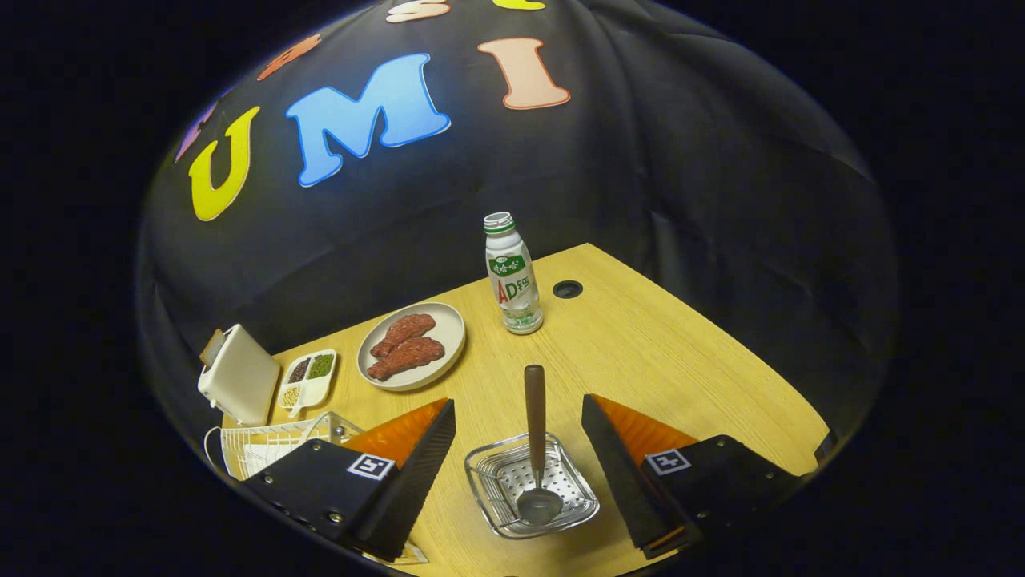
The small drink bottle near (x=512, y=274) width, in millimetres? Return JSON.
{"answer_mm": 56}
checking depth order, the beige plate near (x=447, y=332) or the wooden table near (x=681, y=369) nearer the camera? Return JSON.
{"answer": "wooden table"}
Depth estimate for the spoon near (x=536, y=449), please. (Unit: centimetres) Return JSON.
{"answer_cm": 14.4}
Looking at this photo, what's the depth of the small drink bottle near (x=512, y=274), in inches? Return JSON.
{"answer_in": 12.4}
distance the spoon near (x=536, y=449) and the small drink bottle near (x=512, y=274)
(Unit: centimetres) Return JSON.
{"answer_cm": 22.5}
